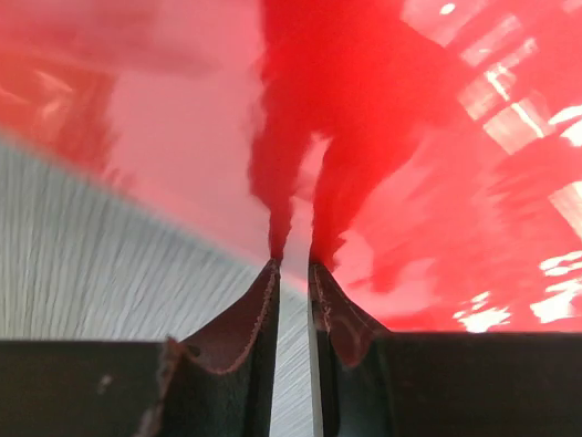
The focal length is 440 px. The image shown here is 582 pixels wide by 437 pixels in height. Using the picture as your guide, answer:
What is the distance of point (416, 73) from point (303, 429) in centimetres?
25.8

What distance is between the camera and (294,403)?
0.253 metres

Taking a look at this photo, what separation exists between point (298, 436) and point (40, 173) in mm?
246

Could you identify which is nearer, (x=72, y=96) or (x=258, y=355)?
(x=258, y=355)

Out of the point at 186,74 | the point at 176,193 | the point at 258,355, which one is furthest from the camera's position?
the point at 176,193

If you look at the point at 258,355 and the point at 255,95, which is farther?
the point at 255,95

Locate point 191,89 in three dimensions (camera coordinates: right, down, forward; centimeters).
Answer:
(-2.3, -3.0, 10.1)

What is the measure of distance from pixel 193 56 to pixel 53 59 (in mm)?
32

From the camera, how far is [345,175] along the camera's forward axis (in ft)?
0.393

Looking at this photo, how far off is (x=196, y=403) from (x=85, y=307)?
6.59 inches

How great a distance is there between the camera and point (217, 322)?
9.2 centimetres

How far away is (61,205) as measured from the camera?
0.138 m

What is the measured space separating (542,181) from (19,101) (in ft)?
0.447

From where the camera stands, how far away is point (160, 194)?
0.130m

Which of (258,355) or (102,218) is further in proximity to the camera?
(102,218)

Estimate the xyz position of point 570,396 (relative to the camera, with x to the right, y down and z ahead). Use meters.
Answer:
(0.021, 0.013, 0.031)

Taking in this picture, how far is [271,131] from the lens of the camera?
0.110 meters

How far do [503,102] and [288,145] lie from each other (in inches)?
2.09

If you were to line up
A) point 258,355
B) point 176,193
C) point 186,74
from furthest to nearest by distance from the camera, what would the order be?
1. point 176,193
2. point 186,74
3. point 258,355

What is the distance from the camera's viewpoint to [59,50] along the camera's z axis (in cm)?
9.6

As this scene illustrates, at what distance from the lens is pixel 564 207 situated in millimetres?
121

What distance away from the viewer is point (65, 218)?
0.143 m

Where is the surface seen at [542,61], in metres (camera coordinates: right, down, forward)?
(0.054, -0.034, 0.090)
